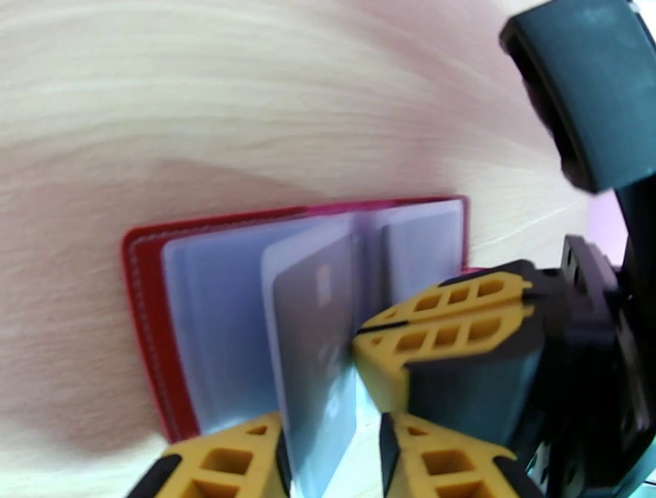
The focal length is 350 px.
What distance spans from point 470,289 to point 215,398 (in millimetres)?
92

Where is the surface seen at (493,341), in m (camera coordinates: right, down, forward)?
(0.042, 0.022, 0.081)

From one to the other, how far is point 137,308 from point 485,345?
9.3 cm

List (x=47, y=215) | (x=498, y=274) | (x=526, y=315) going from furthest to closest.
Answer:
(x=498, y=274), (x=526, y=315), (x=47, y=215)

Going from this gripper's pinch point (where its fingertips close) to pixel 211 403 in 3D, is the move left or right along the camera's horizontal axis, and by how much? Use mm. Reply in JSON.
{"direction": "left", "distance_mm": 39}

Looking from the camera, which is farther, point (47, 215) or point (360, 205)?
point (360, 205)

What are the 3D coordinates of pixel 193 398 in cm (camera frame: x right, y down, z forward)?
(-4.2, 4.3, 9.1)

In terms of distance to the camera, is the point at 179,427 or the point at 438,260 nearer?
the point at 179,427

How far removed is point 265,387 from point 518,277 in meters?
0.093

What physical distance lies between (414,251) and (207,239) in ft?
0.283

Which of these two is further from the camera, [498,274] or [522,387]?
[498,274]

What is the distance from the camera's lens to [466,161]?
171 millimetres

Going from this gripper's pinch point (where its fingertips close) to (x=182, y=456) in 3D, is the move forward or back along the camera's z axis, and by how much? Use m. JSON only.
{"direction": "back", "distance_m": 0.030}

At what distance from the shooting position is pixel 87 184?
0.069 m

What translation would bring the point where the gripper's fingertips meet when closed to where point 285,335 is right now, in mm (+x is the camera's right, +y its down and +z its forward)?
(-14, -28, -5)

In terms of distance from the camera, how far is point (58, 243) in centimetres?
6.6

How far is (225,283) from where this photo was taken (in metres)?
0.093

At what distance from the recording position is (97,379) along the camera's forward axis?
75 millimetres

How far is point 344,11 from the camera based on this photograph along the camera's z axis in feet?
0.353

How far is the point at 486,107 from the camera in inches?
7.16

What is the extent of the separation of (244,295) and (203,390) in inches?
1.27

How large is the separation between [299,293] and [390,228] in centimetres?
5.3

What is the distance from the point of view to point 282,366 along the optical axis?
0.084m

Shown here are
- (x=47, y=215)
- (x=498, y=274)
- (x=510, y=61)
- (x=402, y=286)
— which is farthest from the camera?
(x=510, y=61)

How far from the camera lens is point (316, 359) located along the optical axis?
99 mm

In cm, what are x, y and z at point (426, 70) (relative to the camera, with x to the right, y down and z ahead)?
(4.5, -8.8, 14.1)

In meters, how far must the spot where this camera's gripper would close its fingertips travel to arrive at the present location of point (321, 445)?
0.022
